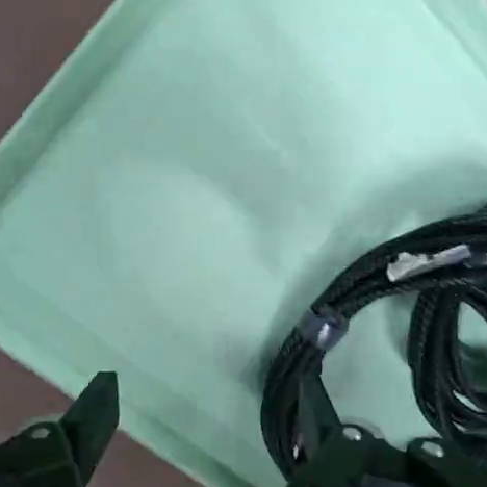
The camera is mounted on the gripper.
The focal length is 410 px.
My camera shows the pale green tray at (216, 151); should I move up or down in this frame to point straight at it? Up.
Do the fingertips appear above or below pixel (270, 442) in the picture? Above.
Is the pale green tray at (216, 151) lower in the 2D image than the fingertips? No.
